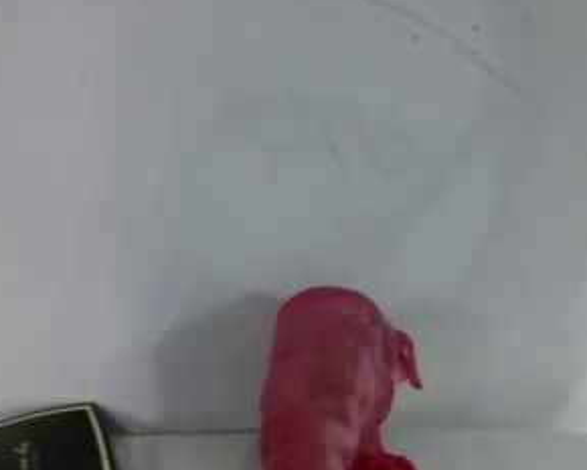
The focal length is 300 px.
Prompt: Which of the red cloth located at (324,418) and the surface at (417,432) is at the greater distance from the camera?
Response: the surface at (417,432)

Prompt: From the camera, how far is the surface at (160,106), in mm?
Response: 90 millimeters

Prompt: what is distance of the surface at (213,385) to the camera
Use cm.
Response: 11.5 centimeters

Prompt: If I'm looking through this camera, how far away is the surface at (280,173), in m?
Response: 0.104 meters

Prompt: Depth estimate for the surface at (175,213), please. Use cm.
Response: 9.8 centimeters

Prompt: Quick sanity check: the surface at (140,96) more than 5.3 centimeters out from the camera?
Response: yep

